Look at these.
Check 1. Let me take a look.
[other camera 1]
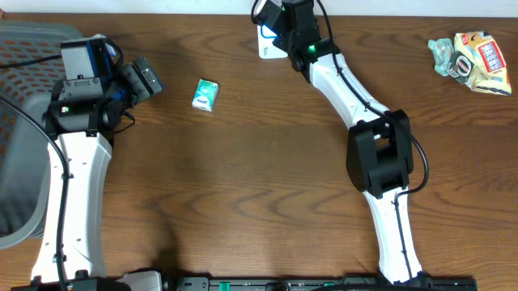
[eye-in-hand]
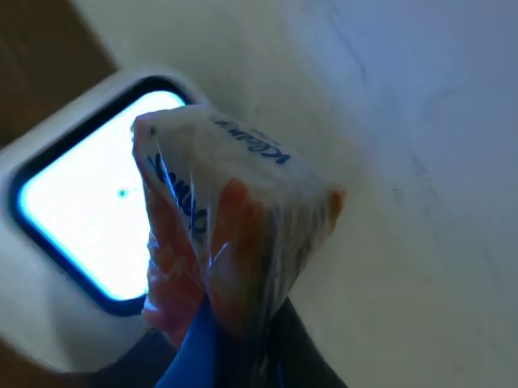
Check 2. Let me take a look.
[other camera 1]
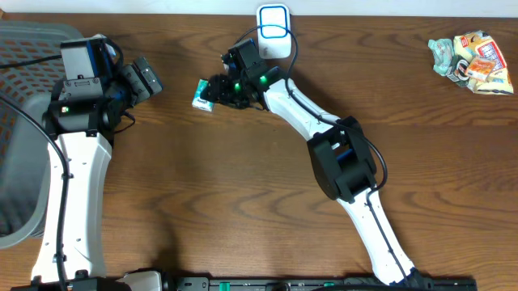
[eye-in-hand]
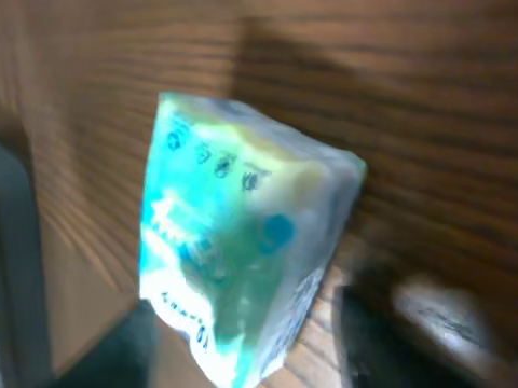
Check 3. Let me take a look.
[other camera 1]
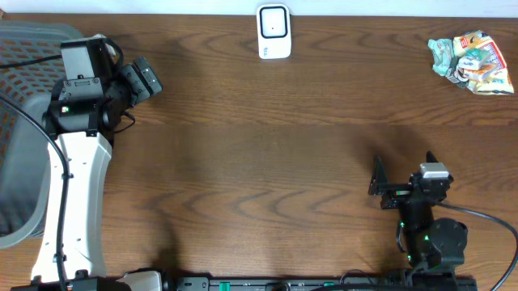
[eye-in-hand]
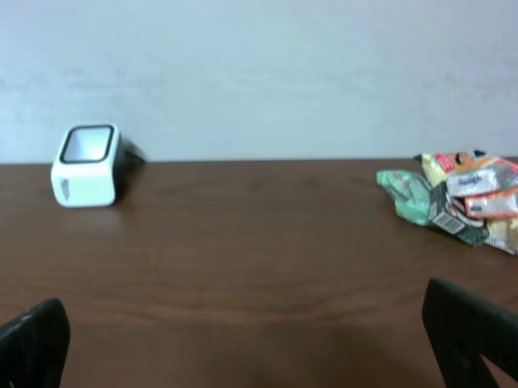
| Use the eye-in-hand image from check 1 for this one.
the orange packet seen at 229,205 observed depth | 0.069 metres |
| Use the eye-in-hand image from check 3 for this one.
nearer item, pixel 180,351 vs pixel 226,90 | pixel 180,351 |
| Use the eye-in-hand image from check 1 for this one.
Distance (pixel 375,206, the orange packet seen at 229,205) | 0.159 metres |
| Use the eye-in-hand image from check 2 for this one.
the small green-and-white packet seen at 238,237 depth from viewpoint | 0.078 metres |
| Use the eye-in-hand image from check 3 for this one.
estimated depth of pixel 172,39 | 0.530 metres |
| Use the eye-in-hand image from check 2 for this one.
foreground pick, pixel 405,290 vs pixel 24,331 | pixel 405,290 |
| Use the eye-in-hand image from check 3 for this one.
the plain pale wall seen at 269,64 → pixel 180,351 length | 0.433 metres |
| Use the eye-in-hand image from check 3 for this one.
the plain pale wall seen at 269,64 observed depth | 0.558 metres |
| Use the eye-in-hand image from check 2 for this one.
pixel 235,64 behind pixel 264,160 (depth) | 0.039 metres |
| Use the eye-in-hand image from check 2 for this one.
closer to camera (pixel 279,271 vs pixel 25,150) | pixel 279,271 |
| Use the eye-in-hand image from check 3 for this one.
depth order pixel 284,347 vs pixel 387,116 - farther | pixel 387,116 |
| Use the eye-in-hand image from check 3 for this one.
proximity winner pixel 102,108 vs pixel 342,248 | pixel 342,248 |
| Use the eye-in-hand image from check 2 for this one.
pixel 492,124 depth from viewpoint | 0.072 metres |
